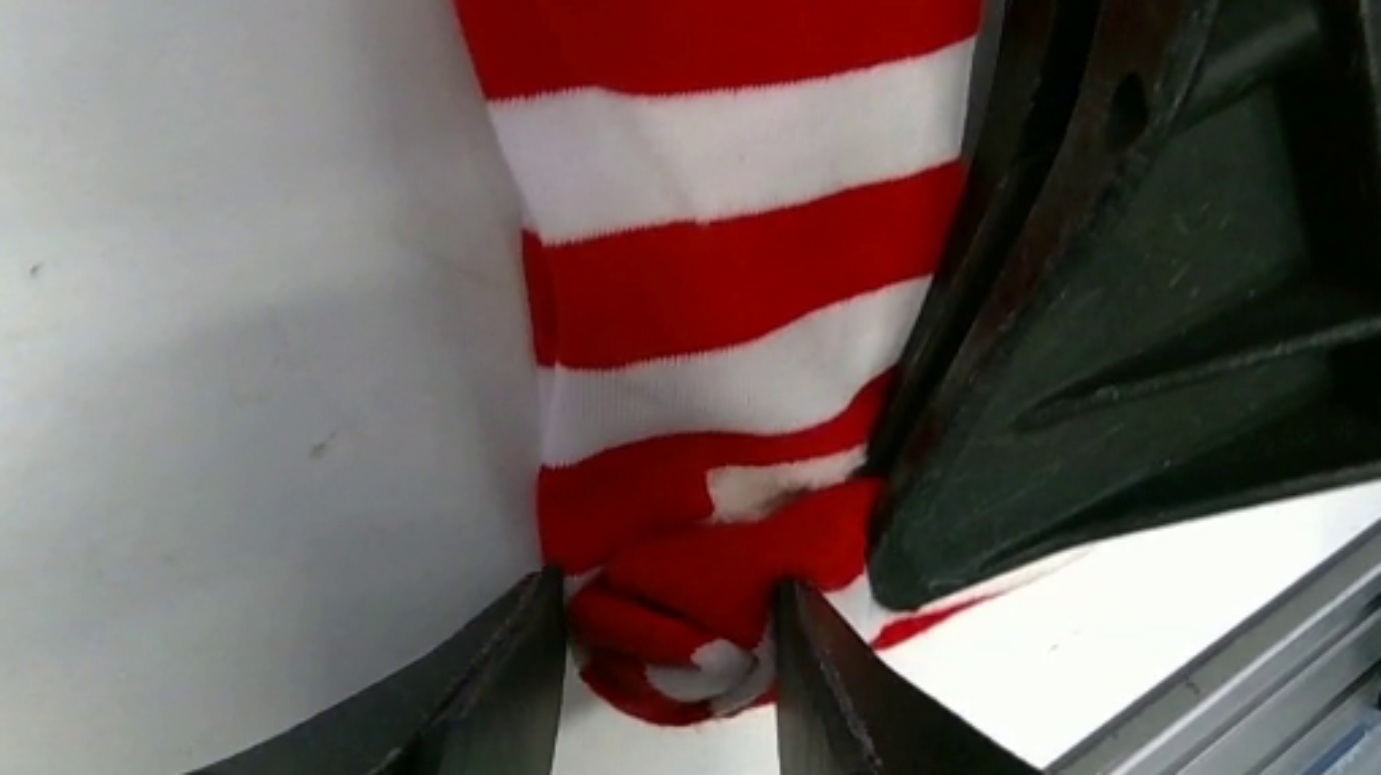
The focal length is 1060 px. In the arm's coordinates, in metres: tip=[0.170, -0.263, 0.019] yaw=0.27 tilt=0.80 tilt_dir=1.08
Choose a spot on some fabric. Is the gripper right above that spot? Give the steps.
Fabric: pixel (721, 12)
Spot straight below the gripper: (650, 588)
Offset right in the picture ~ 0.010 m
Offset up in the picture ~ 0.077 m
Picture right, in the arm's axes = (cos(yaw), sin(yaw)) = (cos(0.27), sin(0.27)) = (0.964, 0.267)
Picture up, in the arm's axes = (-sin(yaw), cos(yaw)) = (-0.267, 0.964)
Move = offset right * picture right + offset up * picture up = 0.010 * (0.964, 0.267) + 0.077 * (-0.267, 0.964) = (-0.011, 0.077) m
New position = tip + move = (0.170, -0.263) + (-0.011, 0.077) = (0.159, -0.186) m
Distance to move = sqrt((-0.011)**2 + 0.077**2) = 0.078 m
Lined up (within 0.02 m)? 0.078 >= 0.02, so no
